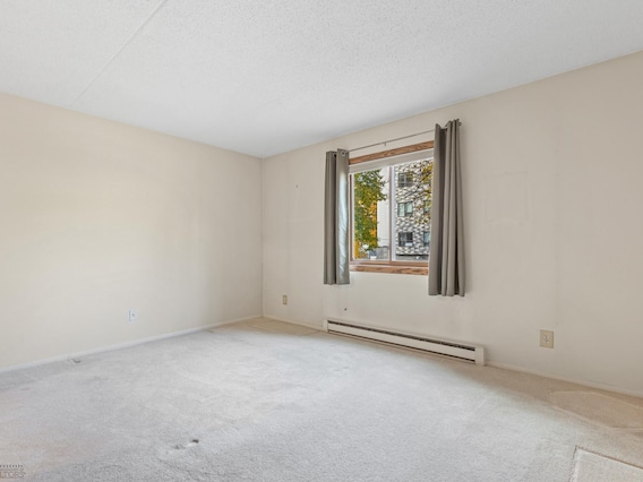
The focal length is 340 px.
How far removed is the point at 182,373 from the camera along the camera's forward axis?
281cm

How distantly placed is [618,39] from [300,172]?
3279 millimetres

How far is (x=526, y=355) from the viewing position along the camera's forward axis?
2813 millimetres

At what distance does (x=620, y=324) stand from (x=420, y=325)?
1.54 meters

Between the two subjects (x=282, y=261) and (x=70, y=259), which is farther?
(x=282, y=261)

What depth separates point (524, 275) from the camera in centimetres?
284

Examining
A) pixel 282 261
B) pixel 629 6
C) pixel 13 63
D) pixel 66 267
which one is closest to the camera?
pixel 629 6

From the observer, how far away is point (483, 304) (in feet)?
9.99

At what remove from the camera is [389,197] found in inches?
152

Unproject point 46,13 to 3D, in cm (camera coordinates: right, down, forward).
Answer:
(-155, -129, 194)

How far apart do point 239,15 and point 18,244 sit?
8.95 ft

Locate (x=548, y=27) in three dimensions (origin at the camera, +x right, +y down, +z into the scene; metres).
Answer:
(1.39, -1.30, 2.11)

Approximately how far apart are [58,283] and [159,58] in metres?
2.27

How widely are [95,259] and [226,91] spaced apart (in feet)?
7.01

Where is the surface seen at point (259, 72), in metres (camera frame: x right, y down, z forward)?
(-0.47, -1.28, 2.63)

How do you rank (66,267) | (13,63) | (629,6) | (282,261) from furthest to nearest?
(282,261) → (66,267) → (13,63) → (629,6)

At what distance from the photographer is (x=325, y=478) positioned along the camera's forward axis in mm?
1544

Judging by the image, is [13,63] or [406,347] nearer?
[13,63]

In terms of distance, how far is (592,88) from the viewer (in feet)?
8.35

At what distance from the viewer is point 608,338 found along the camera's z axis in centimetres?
247

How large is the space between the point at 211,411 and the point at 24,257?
228cm

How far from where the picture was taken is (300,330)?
422 cm
